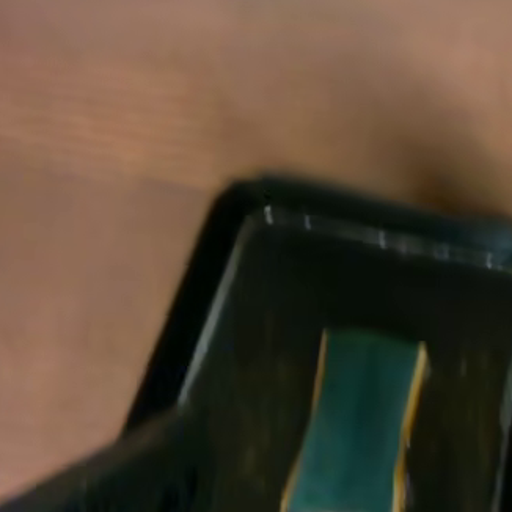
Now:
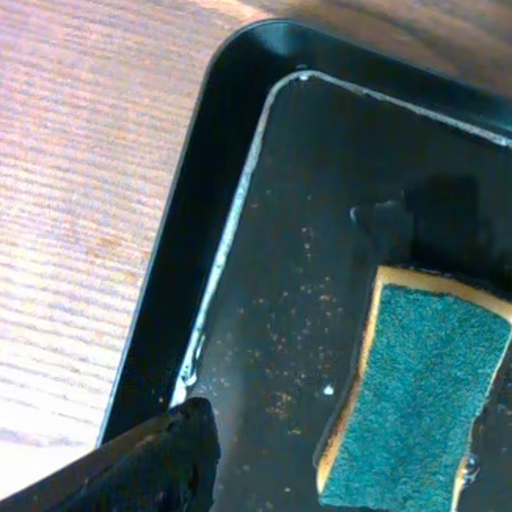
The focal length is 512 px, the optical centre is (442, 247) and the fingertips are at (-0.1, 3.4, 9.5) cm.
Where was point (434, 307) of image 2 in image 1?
[364, 349]
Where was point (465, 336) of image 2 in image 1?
[388, 367]
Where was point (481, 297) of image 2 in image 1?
[397, 342]
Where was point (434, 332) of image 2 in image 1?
[366, 367]
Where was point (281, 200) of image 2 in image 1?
[251, 298]
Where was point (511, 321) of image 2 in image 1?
[420, 353]
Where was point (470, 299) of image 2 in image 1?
[389, 342]
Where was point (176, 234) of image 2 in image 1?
[174, 328]
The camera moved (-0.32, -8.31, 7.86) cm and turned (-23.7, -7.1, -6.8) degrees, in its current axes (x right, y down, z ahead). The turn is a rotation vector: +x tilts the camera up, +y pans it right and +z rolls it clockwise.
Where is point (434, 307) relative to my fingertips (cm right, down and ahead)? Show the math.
Same point in image 1: (364, 349)
Lens distortion: small
Corrected for the turn = (364, 349) rotated by (23.7, 7.1, 6.8) degrees = (430, 128)
Disparity in y = 128 - 307 = -179 px
Pixels from centre = 128 - 247 = -119 px
Depth = (focal length * move down - pixels from centre * move ahead) / disparity = (512 * (-8.31) - (-119) * 7.86) / (-179) = (-4254.72 - (-935.34)) / (-179) = -3319.38 / (-179) = 18.5 cm
Right of the camera = (x - centre x) * depth / focal length = (434 - 442) * 18.5 / 512 = -0.3 cm
Down from the camera = (y - centre y) * depth / focal length = (307 - 247) * 18.5 / 512 = 2.2 cm
From the fingertips = (right, down, depth) - fingertips = (-0.3, 2.2, 18.5) - (-0.1, 3.4, 9.5) = (-0.2, -1.2, 9.0) cm
Between the fingers? no
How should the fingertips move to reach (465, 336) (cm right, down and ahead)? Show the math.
Same point in image 1: (388, 367)
Lens distortion: small
Corrected for the turn = (388, 367) rotated by (23.7, 7.1, 6.8) degrees = (452, 149)
Disparity in y = 149 - 336 = -187 px
Pixels from centre = 149 - 247 = -98 px
Depth = (focal length * move down - pixels from centre * move ahead) / disparity = (512 * (-8.31) - (-98) * 7.86) / (-187) = (-4254.72 - (-770.28)) / (-187) = -3484.44 / (-187) = 18.6 cm
Right of the camera = (x - centre x) * depth / focal length = (465 - 442) * 18.6 / 512 = 0.8 cm
Down from the camera = (y - centre y) * depth / focal length = (336 - 247) * 18.6 / 512 = 3.2 cm
From the fingertips = (right, down, depth) - fingertips = (0.8, 3.2, 18.6) - (-0.1, 3.4, 9.5) = (0.9, -0.2, 9.1) cm
Between the fingers? no
